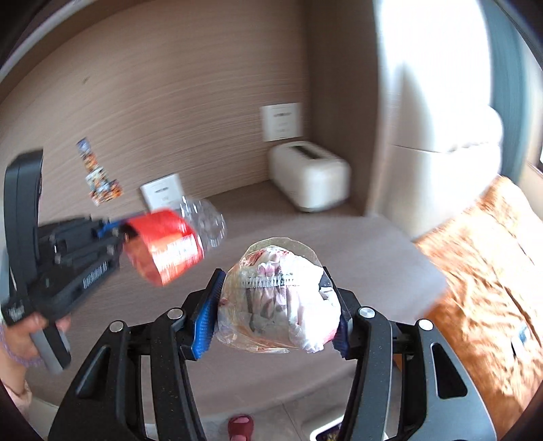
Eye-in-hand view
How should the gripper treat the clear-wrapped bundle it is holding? Hold it gently but securely so the thin wrapping doesn't tear or slip.
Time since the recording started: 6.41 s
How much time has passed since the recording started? 6.41 seconds
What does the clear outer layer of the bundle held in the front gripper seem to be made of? It seems to be made of thin, clear plastic.
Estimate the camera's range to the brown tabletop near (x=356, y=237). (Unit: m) approx. 0.338 metres
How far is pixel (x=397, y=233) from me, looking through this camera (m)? approx. 0.334 metres
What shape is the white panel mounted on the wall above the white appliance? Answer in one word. Rectangular
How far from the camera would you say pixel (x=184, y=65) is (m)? approx. 0.292 metres
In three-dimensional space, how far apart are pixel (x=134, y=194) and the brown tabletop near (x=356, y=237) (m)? approx. 0.476 metres
